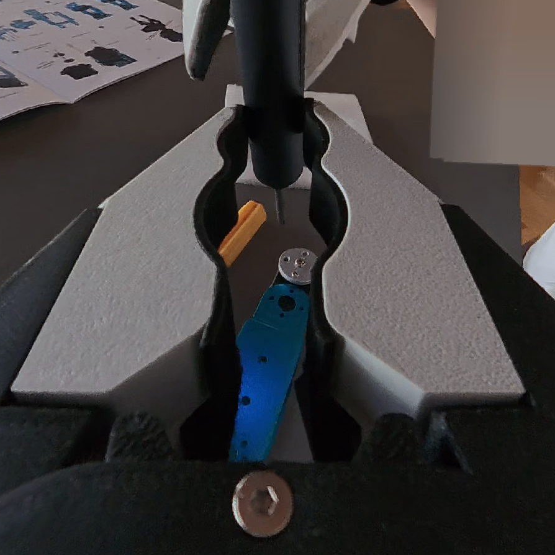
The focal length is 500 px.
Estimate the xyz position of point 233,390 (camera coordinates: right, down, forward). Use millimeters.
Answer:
(-18, 43, 225)

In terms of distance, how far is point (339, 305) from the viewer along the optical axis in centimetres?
7.9

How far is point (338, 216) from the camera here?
97mm

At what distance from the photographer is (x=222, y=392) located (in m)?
0.231

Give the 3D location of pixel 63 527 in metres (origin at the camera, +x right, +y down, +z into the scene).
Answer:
(-0.021, 0.023, 0.056)

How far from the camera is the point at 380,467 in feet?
0.195

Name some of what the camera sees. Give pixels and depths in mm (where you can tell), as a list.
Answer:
- yellow-handled screwdriver (243,230)
- blue metal bracket (266,365): 204 mm
- small silver disc (295,265): 239 mm

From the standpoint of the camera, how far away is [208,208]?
0.096 metres

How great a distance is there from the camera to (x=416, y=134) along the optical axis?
0.419 m

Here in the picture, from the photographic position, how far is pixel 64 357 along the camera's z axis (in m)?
0.073

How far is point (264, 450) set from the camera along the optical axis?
0.186 m
